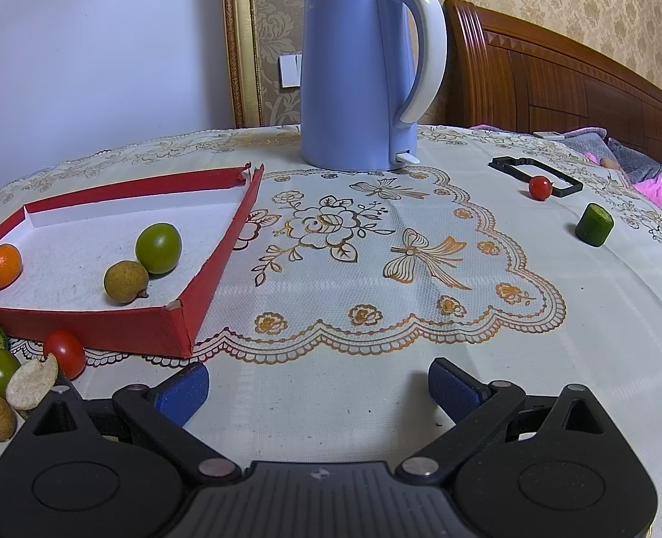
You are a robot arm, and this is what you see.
Is the distance from the camera to the blue kettle at [360, 75] smaller than the distance from the camera to the point at [201, 168]? yes
Looking at this photo, what's the depth of the point at [130, 273]? Tell me briefly. It's 7.5 inches away.
For my depth test, please say which of the point at [324, 125] and the point at [182, 151] is the farther object. Tell me briefly. The point at [182, 151].
distance camera the point at [431, 228]
Tell me briefly. Its depth is about 10.6 inches.
